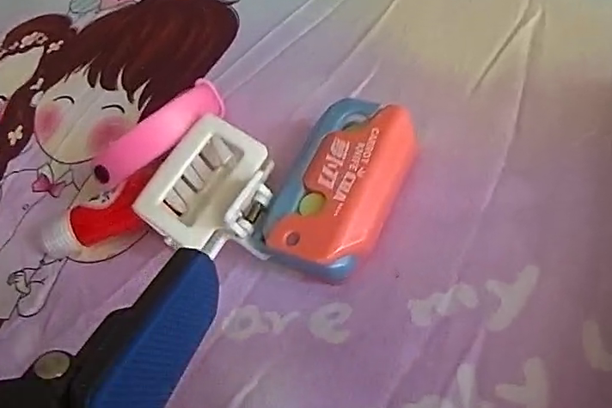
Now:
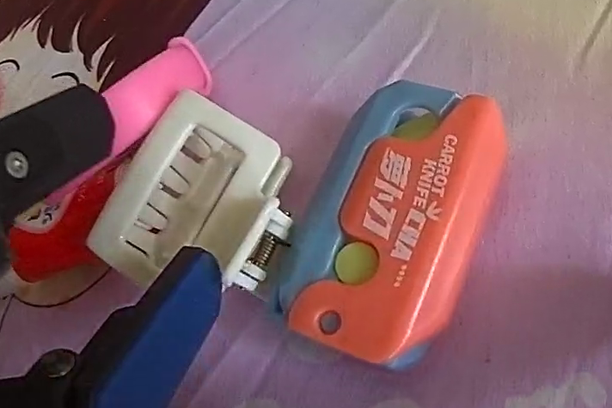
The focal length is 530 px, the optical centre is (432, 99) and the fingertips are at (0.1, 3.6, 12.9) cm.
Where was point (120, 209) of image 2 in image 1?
[157, 187]
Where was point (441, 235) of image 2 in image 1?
[366, 186]
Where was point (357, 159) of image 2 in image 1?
[316, 144]
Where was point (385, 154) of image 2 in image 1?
[334, 140]
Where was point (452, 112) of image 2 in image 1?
[378, 115]
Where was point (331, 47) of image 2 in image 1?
[306, 84]
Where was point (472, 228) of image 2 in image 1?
[388, 186]
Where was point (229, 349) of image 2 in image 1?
[228, 275]
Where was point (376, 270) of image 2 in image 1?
[323, 207]
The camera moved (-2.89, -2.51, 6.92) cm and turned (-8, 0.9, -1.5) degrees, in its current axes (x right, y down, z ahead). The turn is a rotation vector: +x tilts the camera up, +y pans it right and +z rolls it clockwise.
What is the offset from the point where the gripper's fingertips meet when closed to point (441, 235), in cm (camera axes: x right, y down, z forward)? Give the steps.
In image 1: (366, 186)
Lens distortion: small
Without the rotation = (366, 186) rotated by (8, -0.9, 1.5) degrees = (357, 110)
Shift in y = 110 − 235 = -125 px
Pixels from centre = 110 − 99 = 11 px
Depth = (focal length × move down − pixels from centre × move ahead) / shift = (530 × (-2.51) − 11 × 6.92) / (-125) = (-1330.3 − 76.12) / (-125) = -1406.42 / (-125) = 11.3 cm
Right of the camera = (x − centre x) × depth / focal length = (441 − 432) × 11.3 / 530 = 0.2 cm
Down from the camera = (y − centre y) × depth / focal length = (235 − 99) × 11.3 / 530 = 2.9 cm
From the fingertips = (right, down, depth) − fingertips = (0.2, 2.9, 11.3) − (0.1, 3.6, 12.9) = (0.1, -0.7, -1.6) cm
Would the fingertips close on that exact spot? maybe
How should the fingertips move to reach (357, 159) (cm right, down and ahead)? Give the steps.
In image 1: (316, 144)
Lens distortion: small
Without the rotation = (316, 144) rotated by (8, -0.9, 1.5) degrees = (307, 67)
Shift in y = 67 − 159 = -92 px
Pixels from centre = 67 − 99 = -32 px
Depth = (focal length × move down − pixels from centre × move ahead) / shift = (530 × (-2.51) − (-32) × 6.92) / (-92) = (-1330.3 − (-221.44)) / (-92) = -1108.86 / (-92) = 12.1 cm
Right of the camera = (x − centre x) × depth / focal length = (357 − 432) × 12.1 / 530 = -1.7 cm
Down from the camera = (y − centre y) × depth / focal length = (159 − 99) × 12.1 / 530 = 1.4 cm
From the fingertips = (right, down, depth) − fingertips = (-1.7, 1.4, 12.1) − (0.1, 3.6, 12.9) = (-1.8, -2.2, -0.8) cm
Would the fingertips close on that exact spot? no
